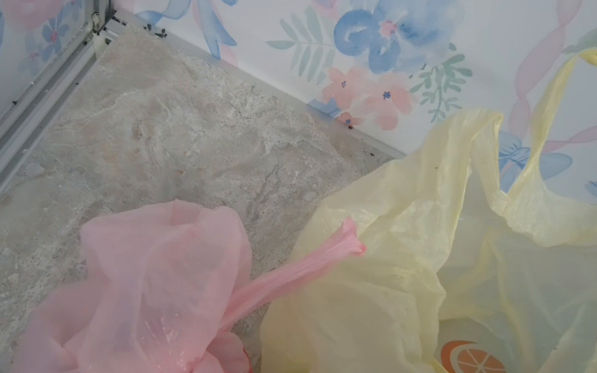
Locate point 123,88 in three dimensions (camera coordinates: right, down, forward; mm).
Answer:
(-221, -116, 423)

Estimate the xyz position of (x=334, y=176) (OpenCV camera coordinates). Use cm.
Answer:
(4.5, -1.2, 52.9)

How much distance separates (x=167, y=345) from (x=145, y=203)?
221 millimetres

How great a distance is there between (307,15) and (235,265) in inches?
15.68

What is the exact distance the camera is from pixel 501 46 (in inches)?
20.88

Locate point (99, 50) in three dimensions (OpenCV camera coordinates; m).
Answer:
(-0.267, -0.172, 0.446)

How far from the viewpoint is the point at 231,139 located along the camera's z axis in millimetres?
468

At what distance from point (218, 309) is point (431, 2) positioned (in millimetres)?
455

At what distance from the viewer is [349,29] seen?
524mm

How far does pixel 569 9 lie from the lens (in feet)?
1.628

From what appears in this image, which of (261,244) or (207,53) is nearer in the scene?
(261,244)

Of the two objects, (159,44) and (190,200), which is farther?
(159,44)

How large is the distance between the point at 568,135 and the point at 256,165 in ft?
1.532

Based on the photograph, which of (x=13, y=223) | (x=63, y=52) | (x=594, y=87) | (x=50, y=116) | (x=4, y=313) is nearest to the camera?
(x=4, y=313)

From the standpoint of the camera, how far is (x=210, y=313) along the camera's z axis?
19.9cm

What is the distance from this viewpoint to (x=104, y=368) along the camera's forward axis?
15.4 centimetres

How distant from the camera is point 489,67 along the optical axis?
0.553 m

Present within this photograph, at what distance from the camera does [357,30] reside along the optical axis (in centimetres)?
52.5

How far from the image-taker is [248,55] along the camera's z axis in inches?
22.08

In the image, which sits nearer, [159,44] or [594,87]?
[159,44]

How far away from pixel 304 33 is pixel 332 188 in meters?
0.211

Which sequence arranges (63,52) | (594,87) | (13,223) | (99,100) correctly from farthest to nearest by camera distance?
(594,87) → (63,52) → (99,100) → (13,223)

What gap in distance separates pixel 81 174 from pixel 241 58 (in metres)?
0.312
